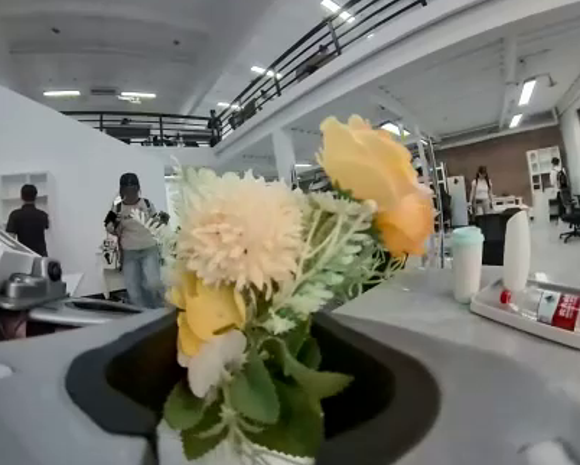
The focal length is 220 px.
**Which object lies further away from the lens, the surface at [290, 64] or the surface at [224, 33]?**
Farther: the surface at [224, 33]

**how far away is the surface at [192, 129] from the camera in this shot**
About 500 centimetres.

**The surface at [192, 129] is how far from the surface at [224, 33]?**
Best guess: 262 centimetres.

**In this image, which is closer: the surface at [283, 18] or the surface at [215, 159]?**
It looks like the surface at [283, 18] is nearer.

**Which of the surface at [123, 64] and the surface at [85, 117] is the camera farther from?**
The surface at [123, 64] is the more distant one.

